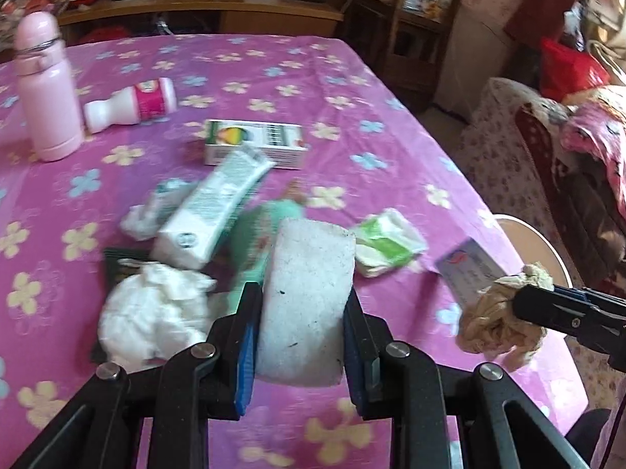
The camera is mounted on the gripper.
1. Give me the width of the white sponge block, please. Report lengths in centimetres. Roughly is fine.
3
2. Could you estimate how far the white tissue at 157,313 is from the camera? Report lengths in centimetres. Roughly is fine.
17
3. Depth estimate for the white sponge block, please. Report lengths in centimetres. Roughly is fine.
10
